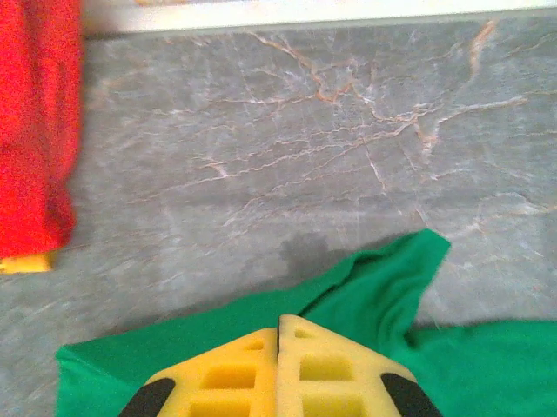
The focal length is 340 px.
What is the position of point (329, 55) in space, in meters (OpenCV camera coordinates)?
(0.038, -0.106, 0.234)

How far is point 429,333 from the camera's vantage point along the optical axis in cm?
20.4

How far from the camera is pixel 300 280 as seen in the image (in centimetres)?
21.8

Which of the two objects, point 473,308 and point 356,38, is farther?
point 356,38

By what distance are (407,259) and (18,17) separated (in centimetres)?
28.6

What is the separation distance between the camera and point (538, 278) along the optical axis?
8.11 inches

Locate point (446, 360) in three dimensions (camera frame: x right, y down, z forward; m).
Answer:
(0.103, 0.091, 0.202)

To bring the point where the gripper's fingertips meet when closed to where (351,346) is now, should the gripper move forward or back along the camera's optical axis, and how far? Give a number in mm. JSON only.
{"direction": "back", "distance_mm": 20}

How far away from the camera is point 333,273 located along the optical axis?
214 mm

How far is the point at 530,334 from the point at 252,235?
177 mm

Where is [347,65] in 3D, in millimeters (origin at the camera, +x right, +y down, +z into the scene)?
(50, -98, 232)

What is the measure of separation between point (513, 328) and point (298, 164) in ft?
0.54

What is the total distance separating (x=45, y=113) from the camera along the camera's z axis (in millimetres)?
222

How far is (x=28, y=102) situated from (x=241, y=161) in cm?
14.0

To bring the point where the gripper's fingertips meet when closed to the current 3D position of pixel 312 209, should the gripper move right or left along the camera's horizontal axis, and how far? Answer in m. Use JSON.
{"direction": "right", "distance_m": 0.023}

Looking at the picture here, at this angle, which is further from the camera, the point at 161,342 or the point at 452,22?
the point at 452,22

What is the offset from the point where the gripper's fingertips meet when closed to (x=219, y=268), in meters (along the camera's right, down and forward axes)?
(-0.037, 0.004, 0.129)

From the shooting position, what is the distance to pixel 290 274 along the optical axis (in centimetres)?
21.9

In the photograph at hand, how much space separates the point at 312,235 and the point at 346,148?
62 millimetres

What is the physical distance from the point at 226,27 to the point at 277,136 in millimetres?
93

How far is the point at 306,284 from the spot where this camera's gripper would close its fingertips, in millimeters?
124

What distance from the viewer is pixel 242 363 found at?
0.07 metres

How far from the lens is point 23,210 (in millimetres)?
210

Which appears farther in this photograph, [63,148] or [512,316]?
[63,148]

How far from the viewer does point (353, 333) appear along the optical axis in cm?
20.7
